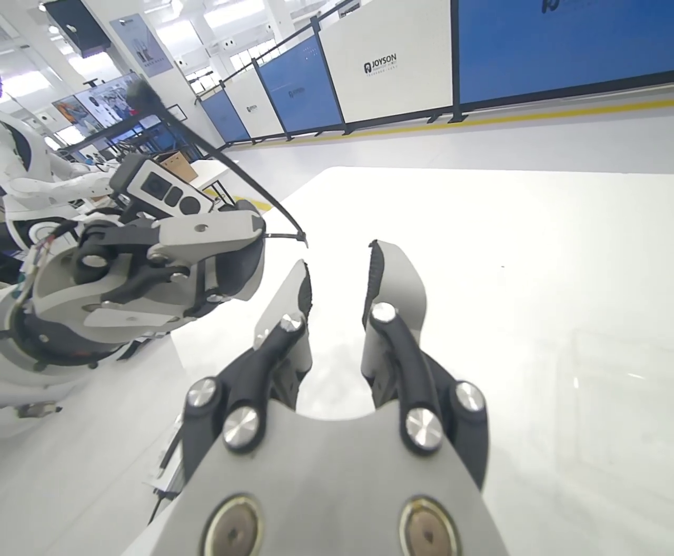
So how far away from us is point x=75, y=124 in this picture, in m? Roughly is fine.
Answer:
Looks like 3.20 m.
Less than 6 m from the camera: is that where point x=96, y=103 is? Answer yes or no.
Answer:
Yes.
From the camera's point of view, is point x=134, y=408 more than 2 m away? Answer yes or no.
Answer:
No.
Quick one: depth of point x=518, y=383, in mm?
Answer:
Point x=518, y=383 sits about 203 mm away.
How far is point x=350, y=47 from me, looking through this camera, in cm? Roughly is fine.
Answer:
About 223 cm.
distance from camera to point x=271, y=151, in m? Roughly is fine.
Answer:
I'd say 3.35 m.
